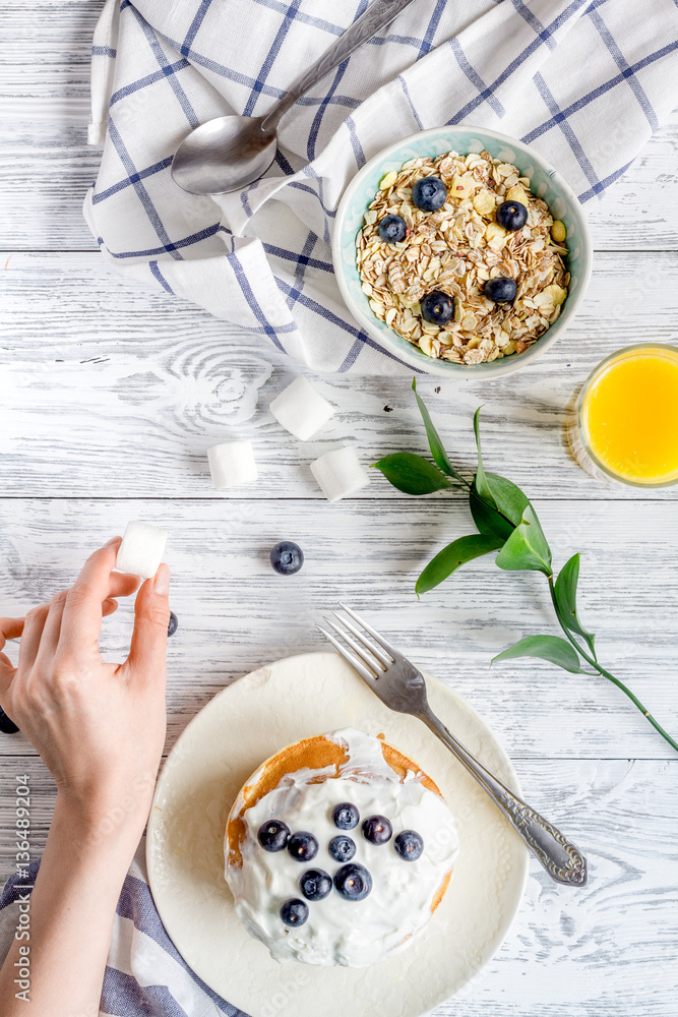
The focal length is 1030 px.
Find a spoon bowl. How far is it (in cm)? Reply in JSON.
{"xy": [224, 155], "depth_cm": 54.3}
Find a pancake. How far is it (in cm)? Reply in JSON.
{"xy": [310, 814], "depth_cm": 49.0}
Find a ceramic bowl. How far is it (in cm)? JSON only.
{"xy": [434, 148], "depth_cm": 52.0}
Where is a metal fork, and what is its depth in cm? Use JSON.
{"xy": [416, 704], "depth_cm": 54.4}
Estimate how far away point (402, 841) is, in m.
0.486
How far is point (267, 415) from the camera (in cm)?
57.9
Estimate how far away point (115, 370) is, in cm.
58.1
